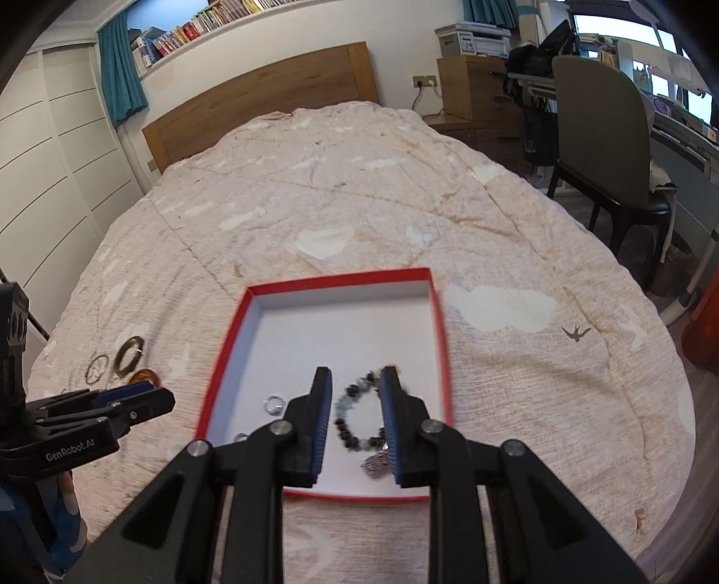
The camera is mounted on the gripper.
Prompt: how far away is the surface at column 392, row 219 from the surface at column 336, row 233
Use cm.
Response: 8.7 cm

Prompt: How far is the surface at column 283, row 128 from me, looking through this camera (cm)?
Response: 109.4 cm

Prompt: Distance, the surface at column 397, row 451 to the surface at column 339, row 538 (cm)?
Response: 14.4 cm

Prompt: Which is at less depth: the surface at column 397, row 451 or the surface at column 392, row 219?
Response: the surface at column 397, row 451

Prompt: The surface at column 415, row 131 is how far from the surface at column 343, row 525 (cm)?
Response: 90.6 cm

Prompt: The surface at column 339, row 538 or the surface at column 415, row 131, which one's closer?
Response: the surface at column 339, row 538

